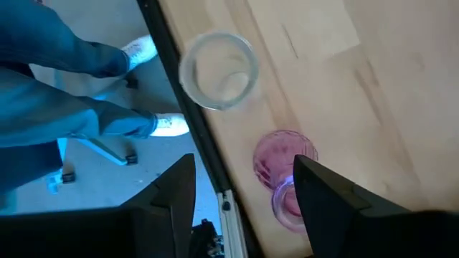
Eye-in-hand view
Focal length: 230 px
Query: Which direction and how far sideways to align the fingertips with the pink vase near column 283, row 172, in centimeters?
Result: I'd say 5.3 centimeters right.
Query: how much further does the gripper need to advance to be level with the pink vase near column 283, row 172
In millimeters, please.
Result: Estimated 139 millimeters.
